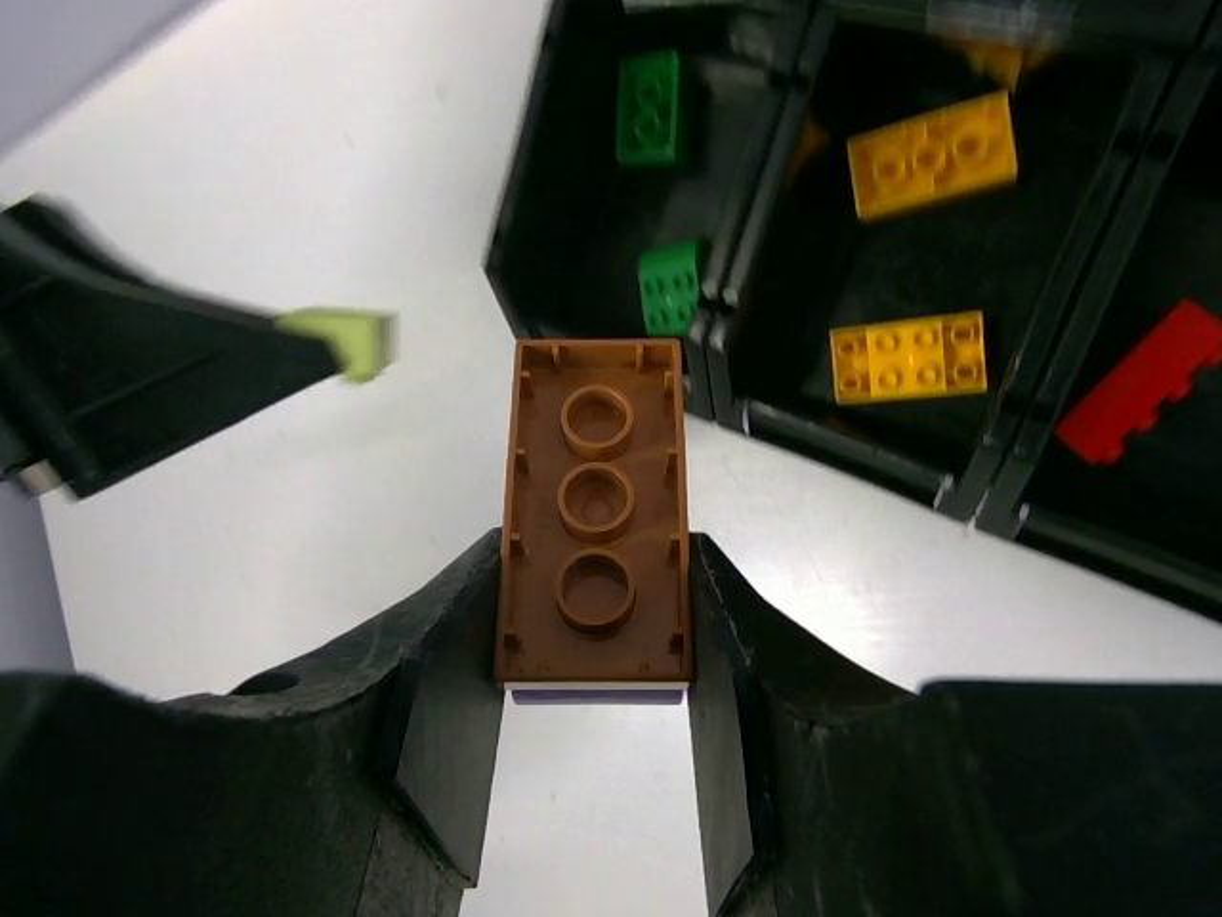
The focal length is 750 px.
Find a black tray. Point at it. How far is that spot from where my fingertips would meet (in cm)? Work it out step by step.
Where the fingertips would meet: at (599, 548), depth ≈ 14.9 cm
Black tray: at (1003, 253), depth ≈ 32.1 cm
Ahead = object depth - fingertip depth = 32.1 - 14.9 = 17.2 cm
Right of the fingertips ≈ 16.7 cm
Down from the fingertips ≈ -10.5 cm
Straight-line distance = sqrt(ahead^2 + right^2 + down^2) = sqrt(17.2^2 + 16.7^2 + (-10.5)^2) = 26.2 cm
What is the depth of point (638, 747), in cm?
43.1
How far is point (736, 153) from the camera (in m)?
0.368
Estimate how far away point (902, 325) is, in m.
0.326
